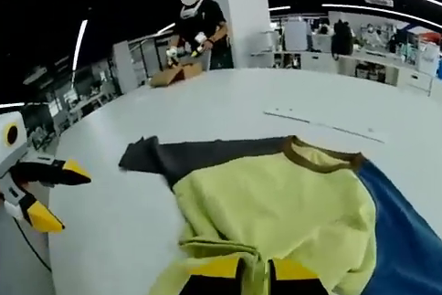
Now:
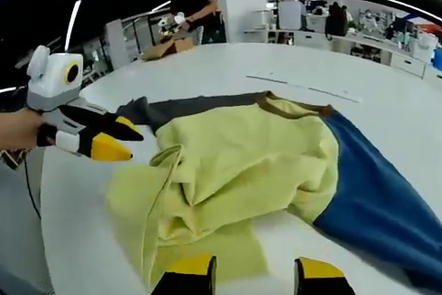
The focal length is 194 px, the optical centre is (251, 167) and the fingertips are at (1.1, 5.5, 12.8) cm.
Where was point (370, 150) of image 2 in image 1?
[404, 206]
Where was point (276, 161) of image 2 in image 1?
[318, 239]
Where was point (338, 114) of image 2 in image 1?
[369, 164]
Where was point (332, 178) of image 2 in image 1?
[373, 249]
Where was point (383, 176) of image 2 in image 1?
[418, 237]
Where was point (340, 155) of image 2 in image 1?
[377, 219]
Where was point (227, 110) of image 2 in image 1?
[252, 161]
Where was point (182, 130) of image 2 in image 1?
[204, 188]
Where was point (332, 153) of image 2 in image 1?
[371, 219]
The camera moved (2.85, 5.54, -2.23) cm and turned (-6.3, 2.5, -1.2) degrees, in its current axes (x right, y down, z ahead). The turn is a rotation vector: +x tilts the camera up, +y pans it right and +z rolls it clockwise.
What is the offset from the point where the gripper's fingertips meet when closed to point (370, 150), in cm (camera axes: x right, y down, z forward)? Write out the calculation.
Match in image 1: (404, 206)
Lens distortion: too large to triangulate
Depth by eye ~ 22.2 cm
Right of the camera ~ 15.9 cm
Down from the camera ~ -2.4 cm
Offset = (right, down, depth) - fingertips = (15.9, -2.4, 22.2) - (1.1, 5.5, 12.8) = (14.8, -7.9, 9.4) cm
Between the fingers? no
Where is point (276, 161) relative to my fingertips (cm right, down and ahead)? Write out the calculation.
Match in image 1: (318, 239)
Lens distortion: too large to triangulate
Depth by eye ~ 19.5 cm
Right of the camera = (x - centre x) * depth / focal length = (276 - 251) * 19.5 / 194 = 2.5 cm
Down from the camera = (y - centre y) * depth / focal length = (161 - 167) * 19.5 / 194 = -0.6 cm
Offset = (right, down, depth) - fingertips = (2.5, -0.6, 19.5) - (1.1, 5.5, 12.8) = (1.4, -6.1, 6.7) cm
Between the fingers? no
